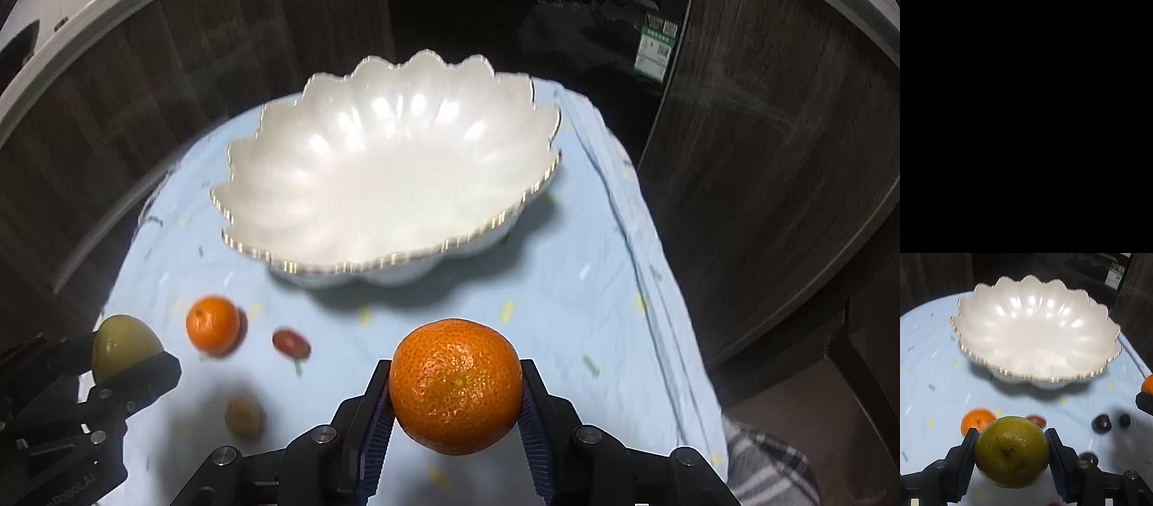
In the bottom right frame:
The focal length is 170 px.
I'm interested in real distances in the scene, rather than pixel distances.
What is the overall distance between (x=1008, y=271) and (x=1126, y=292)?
0.435 m

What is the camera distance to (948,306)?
0.361 m

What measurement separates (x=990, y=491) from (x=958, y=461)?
5.09 inches

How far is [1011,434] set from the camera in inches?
3.48

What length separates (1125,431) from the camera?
0.734 feet

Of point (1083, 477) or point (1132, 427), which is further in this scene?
point (1132, 427)

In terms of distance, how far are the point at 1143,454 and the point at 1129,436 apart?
0.138ft

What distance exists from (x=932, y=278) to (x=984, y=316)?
44.1 cm

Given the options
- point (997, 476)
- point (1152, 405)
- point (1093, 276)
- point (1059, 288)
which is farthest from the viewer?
point (1093, 276)

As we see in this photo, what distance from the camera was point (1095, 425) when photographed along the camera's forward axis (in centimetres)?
21.6

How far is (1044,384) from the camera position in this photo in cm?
19.9

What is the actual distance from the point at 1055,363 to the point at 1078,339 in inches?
3.27

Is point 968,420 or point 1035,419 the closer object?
point 968,420

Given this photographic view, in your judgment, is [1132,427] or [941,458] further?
[1132,427]

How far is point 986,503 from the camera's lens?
15.5cm

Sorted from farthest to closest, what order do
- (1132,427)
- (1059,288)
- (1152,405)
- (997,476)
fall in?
(1059,288)
(1132,427)
(1152,405)
(997,476)

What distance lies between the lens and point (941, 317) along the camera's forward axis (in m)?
0.333

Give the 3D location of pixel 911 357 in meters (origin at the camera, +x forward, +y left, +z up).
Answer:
(0.262, 0.213, 0.045)

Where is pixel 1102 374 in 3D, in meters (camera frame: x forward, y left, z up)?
(0.281, -0.135, 0.010)

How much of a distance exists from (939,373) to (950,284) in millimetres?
574

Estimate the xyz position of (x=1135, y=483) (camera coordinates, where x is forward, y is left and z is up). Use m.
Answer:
(0.055, -0.051, -0.046)

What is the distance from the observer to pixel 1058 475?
7.6 centimetres

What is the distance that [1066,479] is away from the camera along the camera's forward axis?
66mm
